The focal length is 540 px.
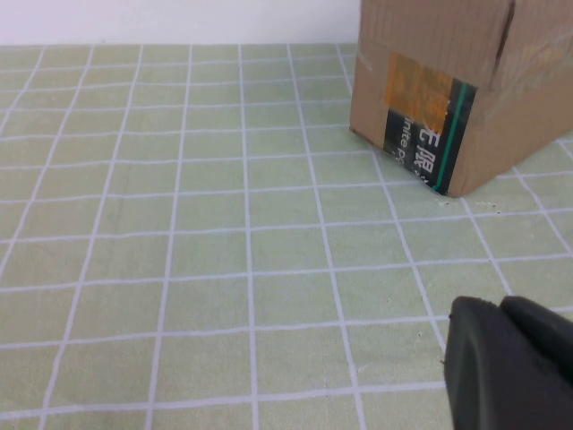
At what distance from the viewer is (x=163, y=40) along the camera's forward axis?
56.3cm

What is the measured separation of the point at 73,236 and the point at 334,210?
0.561 ft

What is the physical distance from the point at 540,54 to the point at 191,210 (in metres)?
0.238

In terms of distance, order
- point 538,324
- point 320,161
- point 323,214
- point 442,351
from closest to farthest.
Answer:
point 538,324 → point 442,351 → point 323,214 → point 320,161

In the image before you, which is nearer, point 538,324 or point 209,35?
point 538,324

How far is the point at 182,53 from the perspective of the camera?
1.817 feet

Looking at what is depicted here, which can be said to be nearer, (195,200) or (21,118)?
(195,200)

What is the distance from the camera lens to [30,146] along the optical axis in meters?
0.430

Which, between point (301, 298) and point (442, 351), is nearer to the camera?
point (442, 351)

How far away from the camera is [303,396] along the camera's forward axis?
26.4 cm

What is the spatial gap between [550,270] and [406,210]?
0.306ft

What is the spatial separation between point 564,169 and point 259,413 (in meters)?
0.288

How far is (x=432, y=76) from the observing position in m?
0.338

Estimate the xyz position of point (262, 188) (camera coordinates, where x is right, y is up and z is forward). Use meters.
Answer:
(-0.015, 0.028, 0.388)

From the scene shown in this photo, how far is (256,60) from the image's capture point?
0.540 metres

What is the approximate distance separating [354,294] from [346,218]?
0.067m

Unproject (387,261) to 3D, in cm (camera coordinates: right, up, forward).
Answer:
(6.3, -2.1, 33.1)

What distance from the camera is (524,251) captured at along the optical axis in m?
0.336

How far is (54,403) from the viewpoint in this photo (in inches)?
10.34

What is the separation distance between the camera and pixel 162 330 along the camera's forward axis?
0.294m

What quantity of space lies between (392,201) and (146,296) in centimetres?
17.6

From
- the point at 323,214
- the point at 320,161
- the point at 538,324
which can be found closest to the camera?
the point at 538,324

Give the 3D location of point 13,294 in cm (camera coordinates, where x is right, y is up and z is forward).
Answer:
(-15.5, -3.9, 31.5)
